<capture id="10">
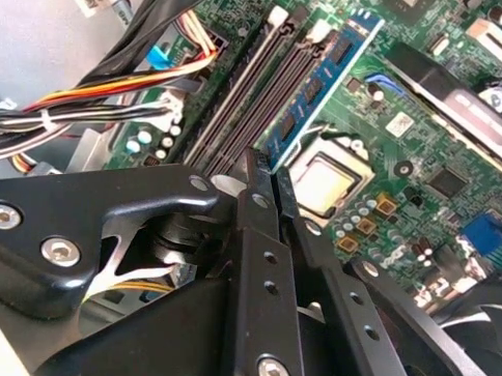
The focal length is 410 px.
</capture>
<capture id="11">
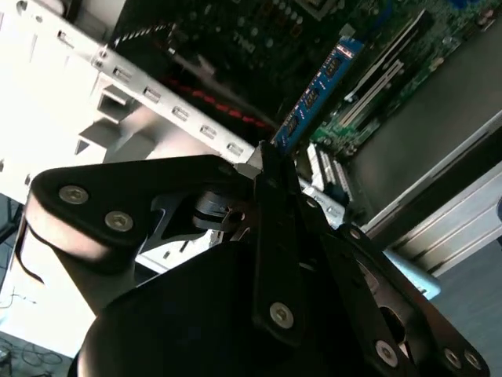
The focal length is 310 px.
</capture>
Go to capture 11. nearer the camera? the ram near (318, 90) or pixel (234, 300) Weighing the ram near (318, 90) against pixel (234, 300) for camera distance, the nearer is pixel (234, 300).
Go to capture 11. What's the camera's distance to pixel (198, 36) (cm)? The estimated depth of pixel (198, 36) from the camera is 32.8 cm.
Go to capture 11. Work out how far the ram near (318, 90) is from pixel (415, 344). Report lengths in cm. As the crow flies, the ram near (318, 90) to pixel (415, 344) is 10.9 cm.
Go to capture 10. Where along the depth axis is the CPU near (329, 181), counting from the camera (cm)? The camera's distance to the CPU near (329, 181) comes out to 25.7 cm.
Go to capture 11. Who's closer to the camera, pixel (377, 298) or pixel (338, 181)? Of pixel (377, 298) and pixel (338, 181), the shallower in depth is pixel (377, 298).
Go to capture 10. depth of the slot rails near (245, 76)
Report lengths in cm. The slot rails near (245, 76) have a depth from the camera of 21.8 cm.
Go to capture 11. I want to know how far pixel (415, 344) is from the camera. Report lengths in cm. Judging by eye, pixel (415, 344) is 9.1 cm from the camera.
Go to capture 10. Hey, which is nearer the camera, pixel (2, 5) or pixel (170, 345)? Weighing pixel (2, 5) against pixel (170, 345) for camera distance, the nearer is pixel (170, 345).
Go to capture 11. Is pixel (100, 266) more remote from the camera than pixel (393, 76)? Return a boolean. false
